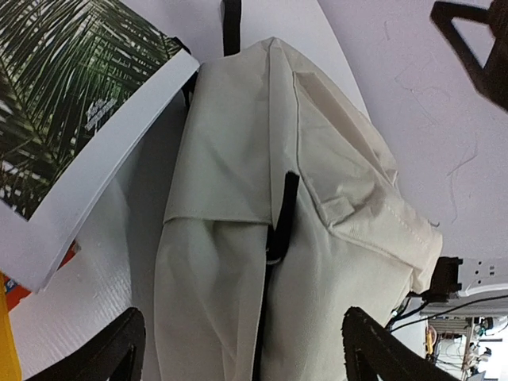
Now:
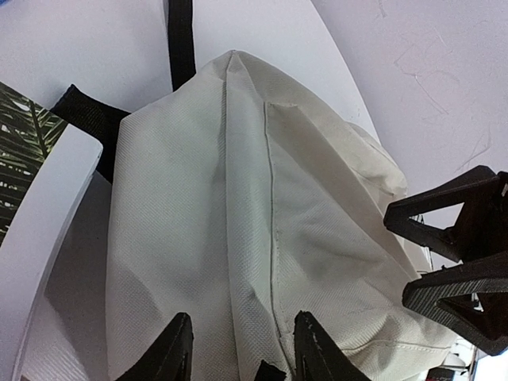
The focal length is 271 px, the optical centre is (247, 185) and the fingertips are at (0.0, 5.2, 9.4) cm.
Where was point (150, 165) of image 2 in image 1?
[221, 86]
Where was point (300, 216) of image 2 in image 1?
[317, 129]
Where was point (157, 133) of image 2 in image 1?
[226, 72]
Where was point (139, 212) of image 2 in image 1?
[212, 107]
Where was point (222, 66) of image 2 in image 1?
[267, 44]
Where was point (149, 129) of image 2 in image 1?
[221, 69]
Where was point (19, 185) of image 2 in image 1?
[152, 66]
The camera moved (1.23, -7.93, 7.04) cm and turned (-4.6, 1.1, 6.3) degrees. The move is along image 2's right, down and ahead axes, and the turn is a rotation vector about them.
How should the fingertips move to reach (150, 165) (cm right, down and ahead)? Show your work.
In image 1: (221, 86)
Lens distortion: small
Corrected for the turn = (221, 86) rotated by (4.6, -1.1, -6.3) degrees = (202, 64)
Disparity in y = 64 - 165 = -101 px
Pixels from centre = 64 - 185 = -121 px
Depth = (focal length * move down - pixels from centre * move ahead) / disparity = (271 * (-7.93) - (-121) * 7.04) / (-101) = (-2149.03 - (-851.84)) / (-101) = -1297.19 / (-101) = 12.8 cm
Right of the camera: about -4.8 cm
Down from the camera: about -1.0 cm
Offset = (right, down, depth) - fingertips = (-4.8, -1.0, 12.8) - (0.0, 5.2, 9.4) = (-4.8, -6.2, 3.4) cm
Between the fingers? no
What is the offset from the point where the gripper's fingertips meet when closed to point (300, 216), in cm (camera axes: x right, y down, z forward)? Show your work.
In image 1: (317, 129)
Lens distortion: small
Corrected for the turn = (317, 129) rotated by (4.6, -1.1, -6.3) degrees = (305, 99)
Disparity in y = 99 - 216 = -117 px
Pixels from centre = 99 - 185 = -86 px
Depth = (focal length * move down - pixels from centre * move ahead) / disparity = (271 * (-7.93) - (-86) * 7.04) / (-117) = (-2149.03 - (-605.44)) / (-117) = -1543.59 / (-117) = 13.2 cm
Right of the camera = (x - centre x) * depth / focal length = (300 - 247) * 13.2 / 271 = 2.6 cm
Down from the camera = (y - centre y) * depth / focal length = (216 - 185) * 13.2 / 271 = 1.5 cm
Offset = (right, down, depth) - fingertips = (2.6, 1.5, 13.2) - (0.0, 5.2, 9.4) = (2.6, -3.7, 3.8) cm
Between the fingers? no
